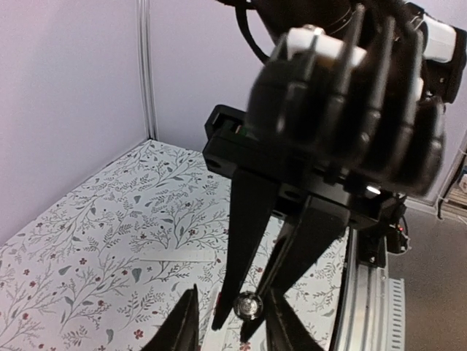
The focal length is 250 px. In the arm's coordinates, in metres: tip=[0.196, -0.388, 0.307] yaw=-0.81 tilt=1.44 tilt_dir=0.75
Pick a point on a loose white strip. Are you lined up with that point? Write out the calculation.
Loose white strip: at (179, 254)
Spot straight below the gripper: below the picture
Offset right in the picture ~ -0.086 m
Offset up in the picture ~ 0.250 m
Picture right, in the arm's axes = (cos(yaw), sin(yaw)) = (cos(-0.81), sin(-0.81)) = (0.689, -0.724)
Picture up, in the arm's axes = (-sin(yaw), cos(yaw)) = (0.724, 0.689)
Move = offset right * picture right + offset up * picture up = -0.086 * (0.689, -0.724) + 0.250 * (0.724, 0.689) = (0.122, 0.235) m
New position = tip + move = (0.196, -0.388) + (0.122, 0.235) = (0.318, -0.153) m
Distance to move = sqrt(0.122**2 + 0.235**2) = 0.265 m
Lined up (within 0.02 m)? 0.265 >= 0.02, so no
